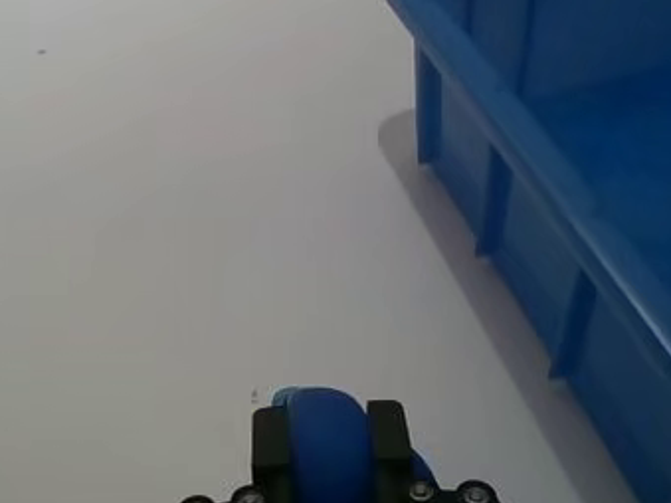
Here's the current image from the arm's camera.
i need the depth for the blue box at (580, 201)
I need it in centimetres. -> 16.4 centimetres
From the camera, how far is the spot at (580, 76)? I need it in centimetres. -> 28.7 centimetres
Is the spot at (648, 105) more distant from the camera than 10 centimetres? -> yes
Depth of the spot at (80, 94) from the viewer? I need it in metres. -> 0.310 metres
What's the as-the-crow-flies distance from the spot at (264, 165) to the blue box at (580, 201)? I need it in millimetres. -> 141 millimetres
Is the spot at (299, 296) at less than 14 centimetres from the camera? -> no
